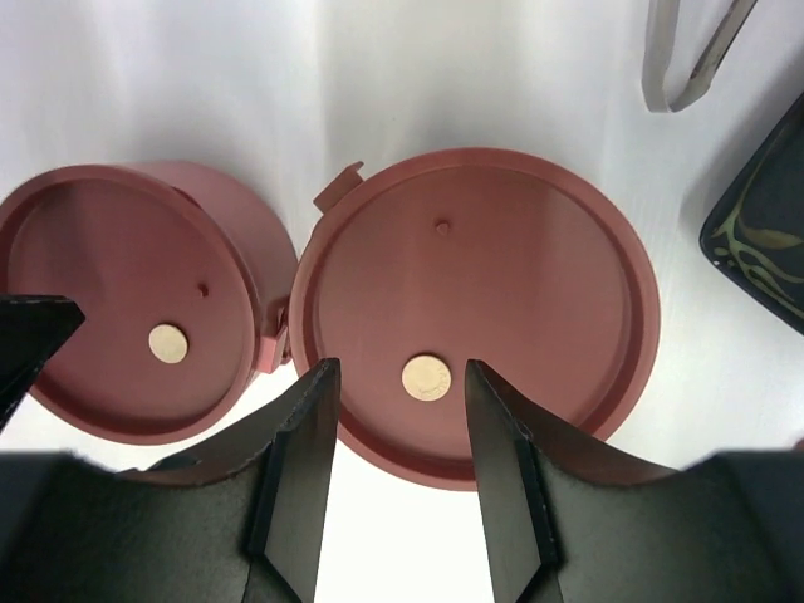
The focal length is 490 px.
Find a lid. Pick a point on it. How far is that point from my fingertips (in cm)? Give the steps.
Where the fingertips would meet: pixel (401, 371), depth ≈ 14.9 cm
Lid: pixel (465, 254), depth ≈ 18.8 cm
Forward = object depth - fingertip depth = 18.8 - 14.9 = 3.9 cm
Right of the fingertips ≈ 2.4 cm
Down from the fingertips ≈ -3.9 cm
Total distance = sqrt(forward^2 + right^2 + down^2) = sqrt(3.9^2 + 2.4^2 + (-3.9)^2) = 6.0 cm
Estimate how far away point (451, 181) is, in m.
0.18
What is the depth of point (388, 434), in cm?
22.0
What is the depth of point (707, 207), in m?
0.26
